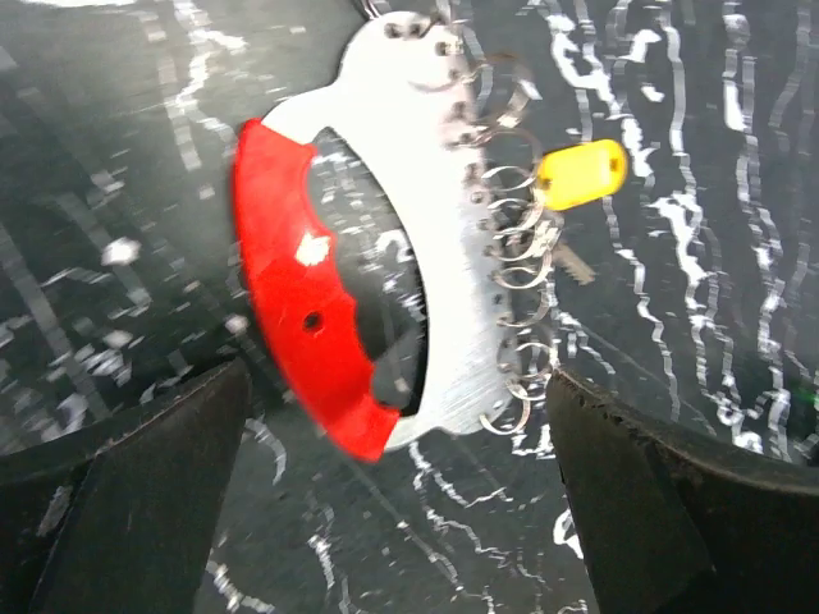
From where the picture was taken, the yellow tag is about 7.7 in away.
The left/right gap between the gripper fingers and the small silvery key measures 2.9 in right.
The distance from the camera to the small silvery key comes out to 8.4 in.
The side of the gripper that the yellow tag is on is the right.
